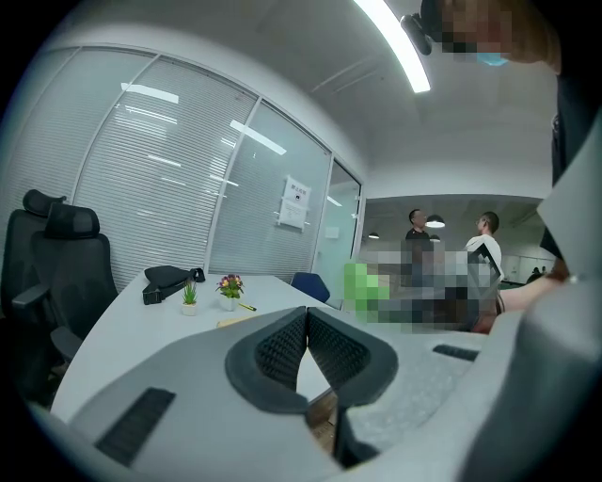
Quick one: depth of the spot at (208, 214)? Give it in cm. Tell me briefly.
The camera is 88.8cm from the spot at (208, 214).

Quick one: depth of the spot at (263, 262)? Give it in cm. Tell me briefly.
The camera is 122.8cm from the spot at (263, 262).

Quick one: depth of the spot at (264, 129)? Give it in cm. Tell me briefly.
The camera is 108.8cm from the spot at (264, 129).

